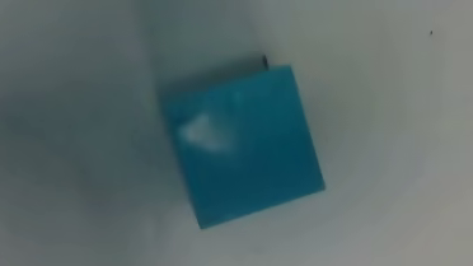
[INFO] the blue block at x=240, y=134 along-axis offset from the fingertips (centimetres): 10
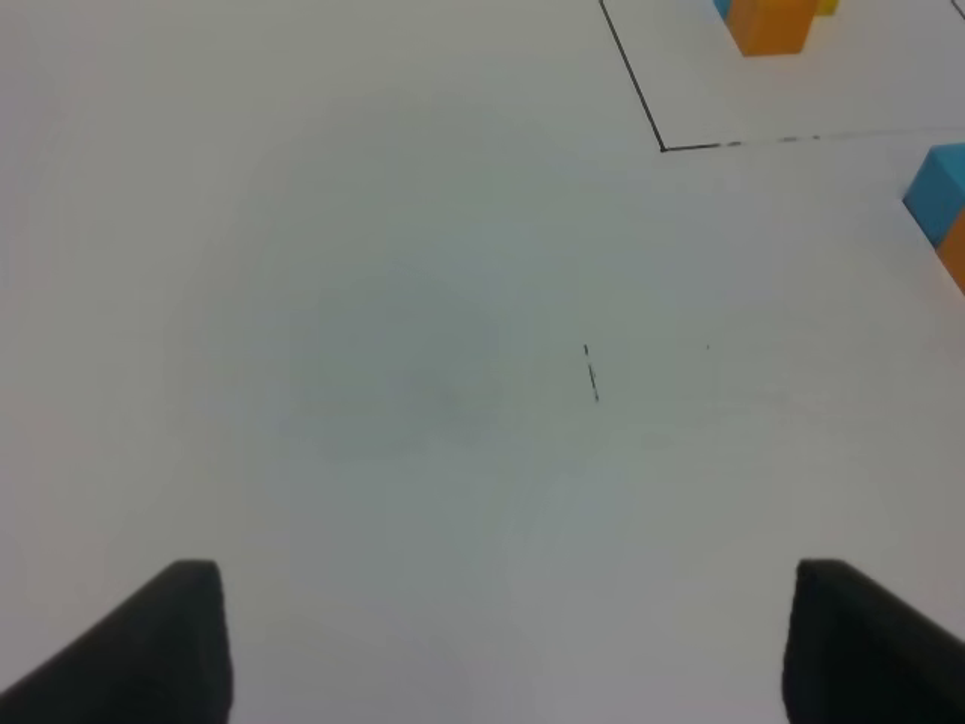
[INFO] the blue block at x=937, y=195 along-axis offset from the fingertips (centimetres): 38
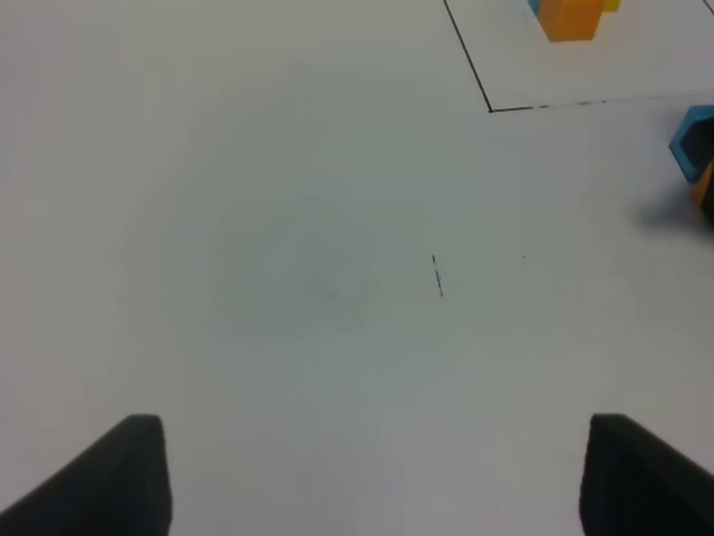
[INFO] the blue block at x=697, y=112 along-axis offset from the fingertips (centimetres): 38
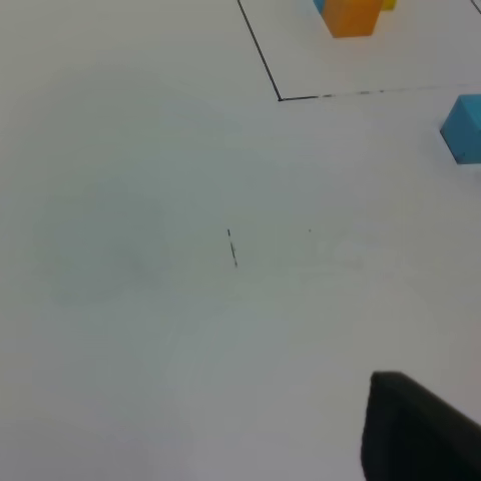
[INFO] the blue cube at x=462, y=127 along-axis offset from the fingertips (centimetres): 38
